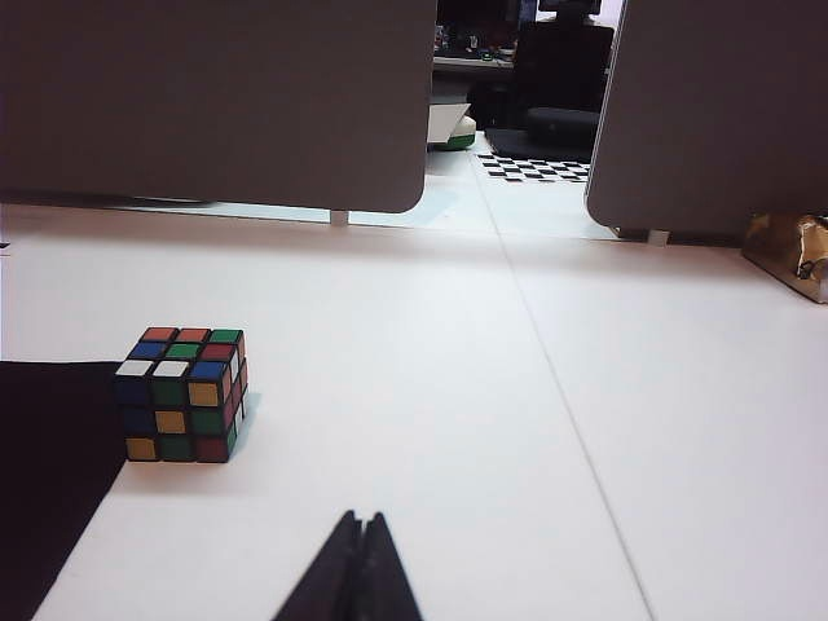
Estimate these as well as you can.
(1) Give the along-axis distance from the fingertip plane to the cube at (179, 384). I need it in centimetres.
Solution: Approximately 18.6 cm.
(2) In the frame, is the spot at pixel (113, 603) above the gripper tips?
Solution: No.
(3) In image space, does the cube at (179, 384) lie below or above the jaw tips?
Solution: The cube at (179, 384) appears above the jaw tips in the photo.
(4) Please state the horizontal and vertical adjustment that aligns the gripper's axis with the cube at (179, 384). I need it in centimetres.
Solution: You'd move 12.6 cm left and 12.0 cm down.
